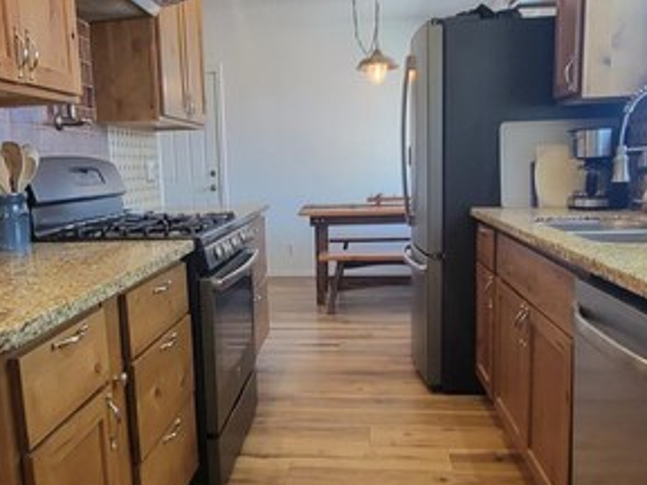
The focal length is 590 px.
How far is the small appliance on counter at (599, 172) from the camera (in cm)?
252.3
